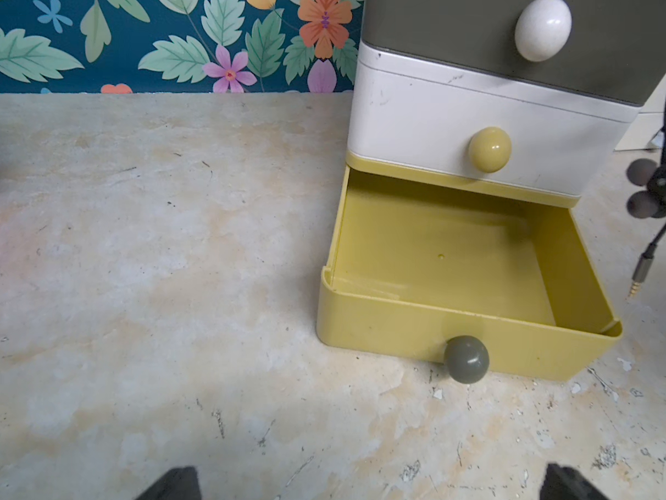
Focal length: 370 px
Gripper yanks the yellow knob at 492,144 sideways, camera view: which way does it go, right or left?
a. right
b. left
b.
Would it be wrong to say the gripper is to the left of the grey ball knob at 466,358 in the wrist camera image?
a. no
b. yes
a.
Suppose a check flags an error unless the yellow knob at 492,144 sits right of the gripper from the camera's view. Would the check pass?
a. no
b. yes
b.
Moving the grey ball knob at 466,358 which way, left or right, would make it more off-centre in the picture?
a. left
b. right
b.
